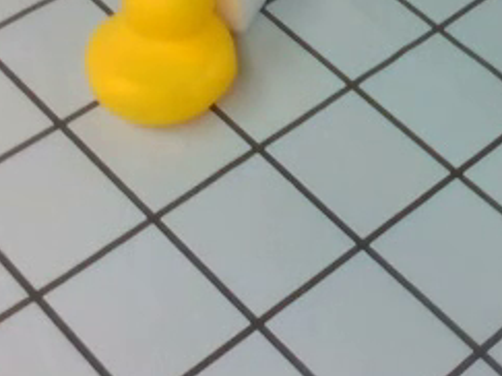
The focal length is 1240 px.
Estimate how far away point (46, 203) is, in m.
0.37
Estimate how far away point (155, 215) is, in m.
0.37
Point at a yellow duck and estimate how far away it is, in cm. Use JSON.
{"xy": [160, 63], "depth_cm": 38.5}
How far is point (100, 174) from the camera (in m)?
0.38
